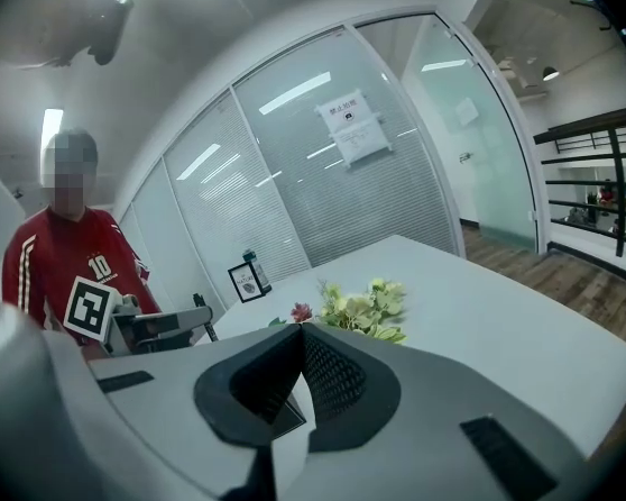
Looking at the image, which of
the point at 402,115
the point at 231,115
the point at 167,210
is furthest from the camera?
the point at 167,210

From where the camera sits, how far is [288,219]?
1233mm

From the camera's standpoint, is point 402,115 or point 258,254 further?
point 258,254

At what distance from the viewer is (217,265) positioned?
5.109 ft

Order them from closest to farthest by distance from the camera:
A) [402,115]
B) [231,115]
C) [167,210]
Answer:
[402,115] < [231,115] < [167,210]

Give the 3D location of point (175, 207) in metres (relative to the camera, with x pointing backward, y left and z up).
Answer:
(-1.499, 1.507, 0.461)

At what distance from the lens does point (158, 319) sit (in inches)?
5.95

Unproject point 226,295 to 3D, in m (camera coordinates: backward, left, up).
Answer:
(-1.646, 0.915, -0.492)

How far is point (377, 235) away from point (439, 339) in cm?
96.8

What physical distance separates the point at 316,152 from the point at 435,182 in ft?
2.771

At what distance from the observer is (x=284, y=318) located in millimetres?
570

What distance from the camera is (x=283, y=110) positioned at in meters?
1.019

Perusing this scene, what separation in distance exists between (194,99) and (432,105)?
2.237 meters

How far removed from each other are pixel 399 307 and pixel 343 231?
0.906 metres

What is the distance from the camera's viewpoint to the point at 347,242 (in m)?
1.207

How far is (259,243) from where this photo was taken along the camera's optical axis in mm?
1358

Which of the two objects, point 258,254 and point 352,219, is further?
point 258,254

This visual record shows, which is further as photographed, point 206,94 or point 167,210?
point 167,210

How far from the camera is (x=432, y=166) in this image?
0.938 metres

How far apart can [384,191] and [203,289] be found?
202.2 centimetres

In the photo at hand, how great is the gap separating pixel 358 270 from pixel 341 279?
0.268 feet

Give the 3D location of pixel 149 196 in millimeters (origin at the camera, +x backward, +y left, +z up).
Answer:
(-1567, 2087, 674)

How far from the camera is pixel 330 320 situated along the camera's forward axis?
0.373 m
